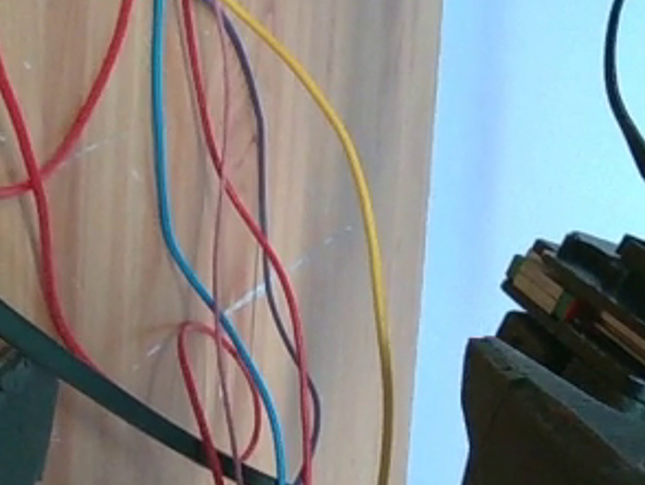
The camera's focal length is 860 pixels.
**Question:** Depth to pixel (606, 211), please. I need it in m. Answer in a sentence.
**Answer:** From the lens, pixel (606, 211) is about 0.575 m away.

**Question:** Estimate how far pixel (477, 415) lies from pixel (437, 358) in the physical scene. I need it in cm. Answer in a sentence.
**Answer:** The estimated distance from pixel (477, 415) to pixel (437, 358) is 46.2 cm.

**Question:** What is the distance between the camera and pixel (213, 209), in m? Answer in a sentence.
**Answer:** Measured from the camera, pixel (213, 209) is 0.228 m away.

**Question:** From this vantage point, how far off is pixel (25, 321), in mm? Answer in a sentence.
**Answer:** Along the camera's viewing axis, pixel (25, 321) is 146 mm out.

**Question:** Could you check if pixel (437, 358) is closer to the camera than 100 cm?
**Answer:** Yep.

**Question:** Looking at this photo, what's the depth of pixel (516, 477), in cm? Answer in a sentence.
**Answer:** The camera is separated from pixel (516, 477) by 12.3 cm.

